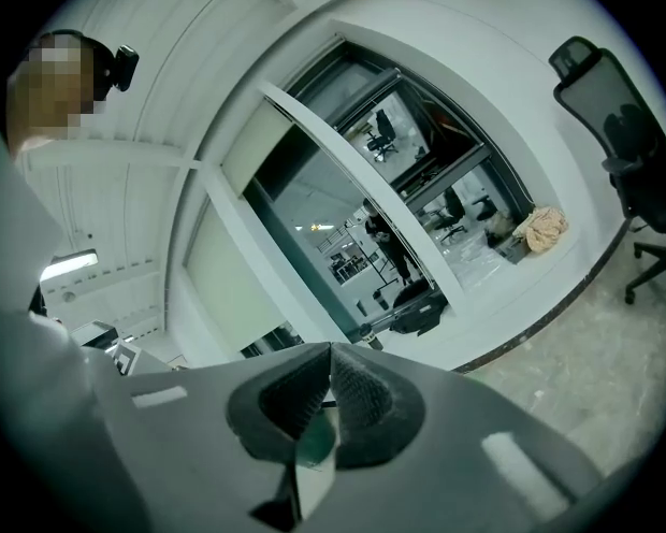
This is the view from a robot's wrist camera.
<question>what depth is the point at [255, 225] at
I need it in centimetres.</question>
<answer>Approximately 114.7 centimetres.</answer>
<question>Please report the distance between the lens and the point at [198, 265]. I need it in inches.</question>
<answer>That's 69.1 inches.</answer>
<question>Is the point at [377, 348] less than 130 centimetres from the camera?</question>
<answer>yes</answer>
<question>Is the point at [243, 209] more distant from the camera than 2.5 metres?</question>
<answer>no</answer>
